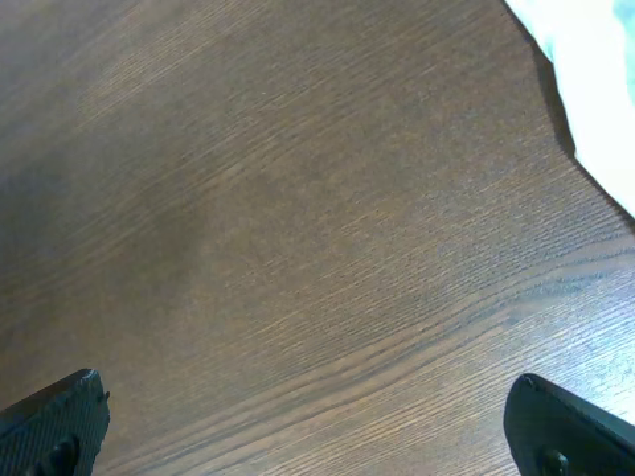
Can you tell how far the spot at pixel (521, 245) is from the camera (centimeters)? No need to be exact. 27 cm
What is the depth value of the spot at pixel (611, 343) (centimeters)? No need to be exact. 26 cm
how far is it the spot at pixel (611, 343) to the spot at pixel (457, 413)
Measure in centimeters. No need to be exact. 10 cm
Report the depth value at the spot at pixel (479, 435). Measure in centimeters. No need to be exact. 27 cm
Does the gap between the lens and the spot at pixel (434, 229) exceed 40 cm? no
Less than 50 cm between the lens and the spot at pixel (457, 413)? yes
